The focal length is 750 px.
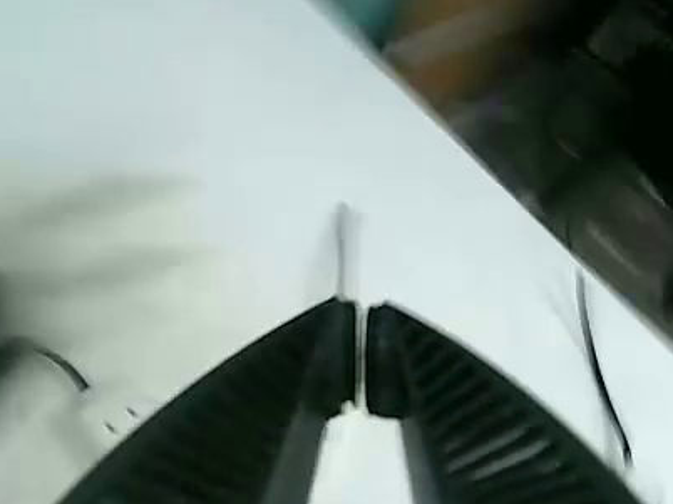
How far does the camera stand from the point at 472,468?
0.091m

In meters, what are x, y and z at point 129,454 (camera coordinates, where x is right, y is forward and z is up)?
(-0.025, 0.097, -0.025)

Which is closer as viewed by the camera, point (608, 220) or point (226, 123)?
point (226, 123)

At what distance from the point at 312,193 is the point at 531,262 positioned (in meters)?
0.161

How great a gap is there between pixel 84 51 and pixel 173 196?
136mm

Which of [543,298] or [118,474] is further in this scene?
[543,298]

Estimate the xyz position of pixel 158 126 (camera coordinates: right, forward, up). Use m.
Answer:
(-0.117, 0.509, 0.083)

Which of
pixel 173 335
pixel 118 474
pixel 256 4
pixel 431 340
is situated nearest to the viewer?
pixel 118 474

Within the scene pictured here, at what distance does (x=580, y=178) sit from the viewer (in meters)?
1.736

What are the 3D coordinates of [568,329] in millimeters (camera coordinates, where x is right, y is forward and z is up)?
(155, 497, -52)

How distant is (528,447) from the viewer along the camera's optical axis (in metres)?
0.093

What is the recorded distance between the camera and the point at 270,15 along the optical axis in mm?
599

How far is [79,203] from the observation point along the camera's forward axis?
1.516 feet

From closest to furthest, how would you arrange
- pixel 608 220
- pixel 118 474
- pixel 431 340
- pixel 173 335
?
pixel 118 474
pixel 431 340
pixel 173 335
pixel 608 220

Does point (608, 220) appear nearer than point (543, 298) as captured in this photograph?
No

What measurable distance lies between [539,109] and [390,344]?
182.6cm

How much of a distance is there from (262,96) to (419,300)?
19.1cm

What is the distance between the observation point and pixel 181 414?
104 mm

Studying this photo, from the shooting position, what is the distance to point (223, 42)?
570 mm

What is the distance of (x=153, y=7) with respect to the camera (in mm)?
573

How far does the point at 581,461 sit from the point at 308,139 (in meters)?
0.461

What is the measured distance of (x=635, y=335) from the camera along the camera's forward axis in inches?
19.93

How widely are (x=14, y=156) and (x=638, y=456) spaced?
41.9 cm
